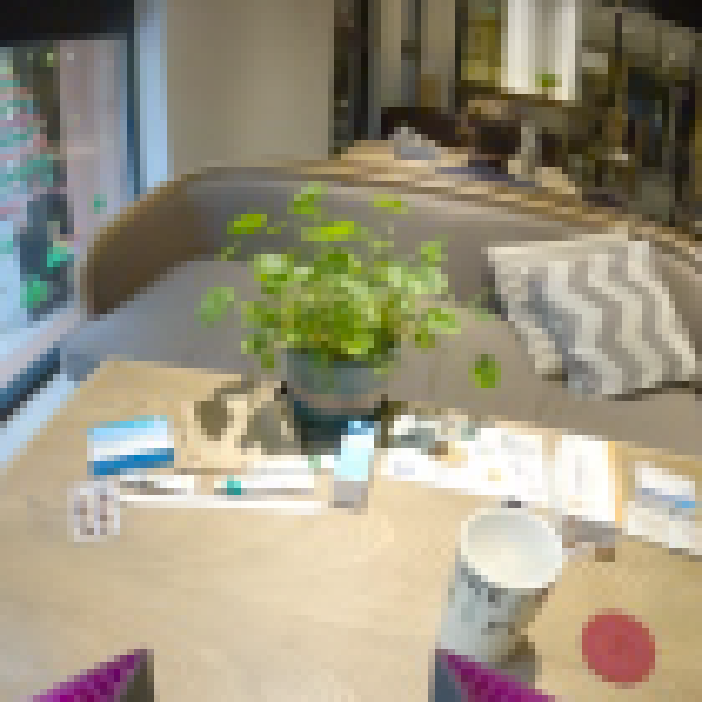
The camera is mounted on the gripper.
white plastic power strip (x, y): Not in view
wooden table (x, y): [250, 631]
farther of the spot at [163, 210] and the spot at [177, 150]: The spot at [177, 150]
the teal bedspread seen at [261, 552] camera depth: No teal bedspread visible
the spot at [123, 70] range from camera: 169 cm
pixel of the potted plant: [344, 310]
